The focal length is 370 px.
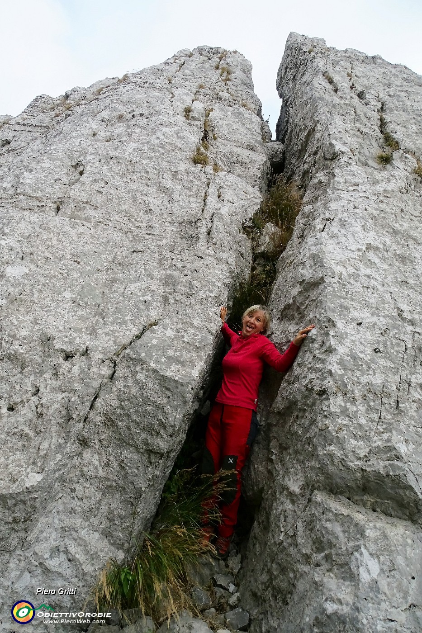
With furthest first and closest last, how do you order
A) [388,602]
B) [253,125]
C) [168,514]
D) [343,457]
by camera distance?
1. [253,125]
2. [168,514]
3. [343,457]
4. [388,602]

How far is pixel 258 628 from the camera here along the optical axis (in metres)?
3.07

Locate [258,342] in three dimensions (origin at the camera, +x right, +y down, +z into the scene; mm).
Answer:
(539, 303, 4246)

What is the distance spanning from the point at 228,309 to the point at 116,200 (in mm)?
2380

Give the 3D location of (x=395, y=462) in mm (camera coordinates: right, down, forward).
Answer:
(1471, 1163, 2951)

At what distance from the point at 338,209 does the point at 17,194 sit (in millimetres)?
4435

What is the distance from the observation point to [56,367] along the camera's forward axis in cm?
369

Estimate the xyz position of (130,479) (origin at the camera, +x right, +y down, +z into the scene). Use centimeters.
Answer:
(-75, 152, 344)

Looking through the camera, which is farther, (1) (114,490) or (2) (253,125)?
(2) (253,125)

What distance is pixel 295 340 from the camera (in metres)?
3.79

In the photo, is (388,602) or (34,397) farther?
(34,397)

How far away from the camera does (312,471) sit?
124 inches

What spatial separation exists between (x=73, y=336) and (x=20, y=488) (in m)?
1.49

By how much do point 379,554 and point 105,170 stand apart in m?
5.92

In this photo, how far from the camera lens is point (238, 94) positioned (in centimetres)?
974

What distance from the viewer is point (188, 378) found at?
3.72 m

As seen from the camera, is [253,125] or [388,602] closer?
[388,602]

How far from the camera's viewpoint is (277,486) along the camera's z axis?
350 cm

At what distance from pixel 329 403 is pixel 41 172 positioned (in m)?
5.22

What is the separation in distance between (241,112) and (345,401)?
25.7ft

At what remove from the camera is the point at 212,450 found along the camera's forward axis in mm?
4047

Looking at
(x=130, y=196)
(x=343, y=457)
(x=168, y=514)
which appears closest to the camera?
(x=343, y=457)

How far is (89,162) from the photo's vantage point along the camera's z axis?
5977mm
